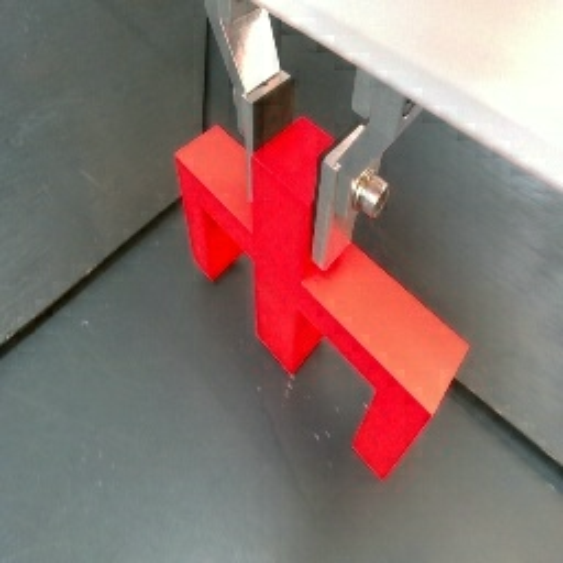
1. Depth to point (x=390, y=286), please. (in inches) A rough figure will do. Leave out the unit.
6
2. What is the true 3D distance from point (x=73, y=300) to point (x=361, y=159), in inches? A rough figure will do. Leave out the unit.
8
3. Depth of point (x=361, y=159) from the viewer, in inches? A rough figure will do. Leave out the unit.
4
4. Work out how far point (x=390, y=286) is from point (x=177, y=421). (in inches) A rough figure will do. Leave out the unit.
5
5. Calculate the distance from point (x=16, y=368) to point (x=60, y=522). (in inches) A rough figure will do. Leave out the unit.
3
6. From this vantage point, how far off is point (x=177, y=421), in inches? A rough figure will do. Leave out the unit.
8
